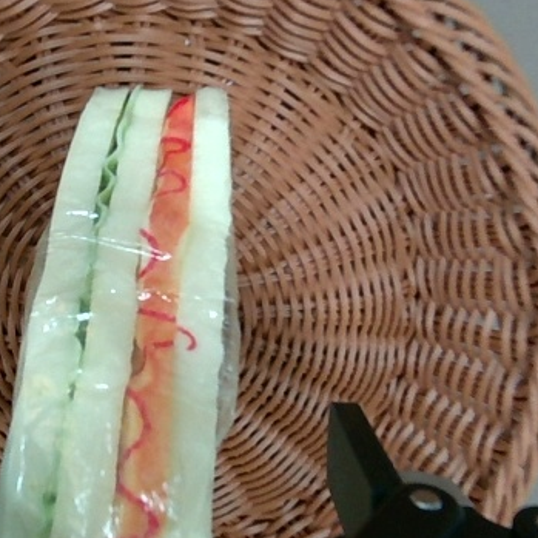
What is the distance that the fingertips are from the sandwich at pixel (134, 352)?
27 mm.
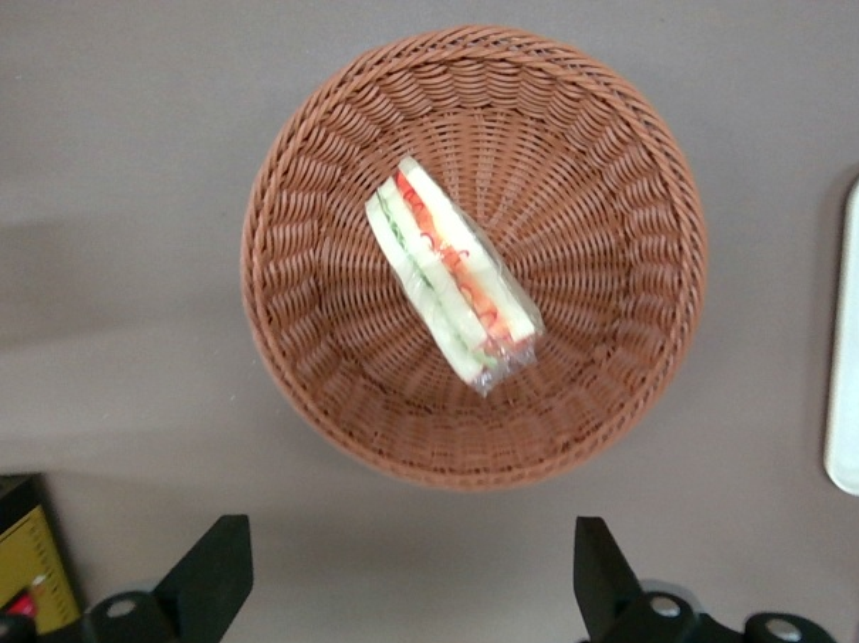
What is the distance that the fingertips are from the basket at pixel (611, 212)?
279 mm.
